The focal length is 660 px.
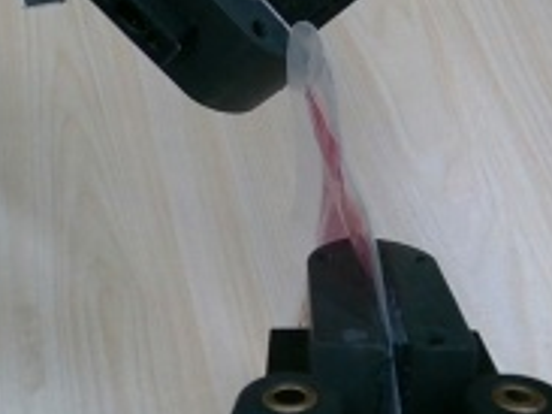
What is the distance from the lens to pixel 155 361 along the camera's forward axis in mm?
275

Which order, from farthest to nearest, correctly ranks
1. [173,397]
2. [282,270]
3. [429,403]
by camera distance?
[282,270] > [173,397] > [429,403]

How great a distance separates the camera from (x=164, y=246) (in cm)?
29.9

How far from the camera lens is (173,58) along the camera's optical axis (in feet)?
0.377

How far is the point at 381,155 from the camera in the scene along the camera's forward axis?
1.067 feet

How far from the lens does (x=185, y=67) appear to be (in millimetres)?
116

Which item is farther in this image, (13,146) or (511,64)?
(511,64)

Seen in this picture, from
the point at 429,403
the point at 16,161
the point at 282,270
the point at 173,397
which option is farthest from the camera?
the point at 16,161

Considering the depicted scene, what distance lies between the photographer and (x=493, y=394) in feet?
0.228

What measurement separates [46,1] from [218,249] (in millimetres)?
175

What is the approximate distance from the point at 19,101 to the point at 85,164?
0.052 meters

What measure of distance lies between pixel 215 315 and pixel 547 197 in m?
0.170

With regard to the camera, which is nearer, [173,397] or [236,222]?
[173,397]

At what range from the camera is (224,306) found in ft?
0.939

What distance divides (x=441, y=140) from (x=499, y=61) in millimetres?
64

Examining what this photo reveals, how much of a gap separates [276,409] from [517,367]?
236 millimetres

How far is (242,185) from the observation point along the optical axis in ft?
1.035

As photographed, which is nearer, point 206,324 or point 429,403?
point 429,403

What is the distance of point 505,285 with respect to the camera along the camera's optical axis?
0.293 meters

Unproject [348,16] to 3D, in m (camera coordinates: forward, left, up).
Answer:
(0.368, -0.040, 0.104)

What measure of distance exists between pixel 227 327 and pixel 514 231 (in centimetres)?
14.2

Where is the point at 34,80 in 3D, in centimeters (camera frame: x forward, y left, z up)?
(34.3, 12.1, 6.3)

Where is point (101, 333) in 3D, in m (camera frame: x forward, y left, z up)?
(0.280, 0.074, -0.054)
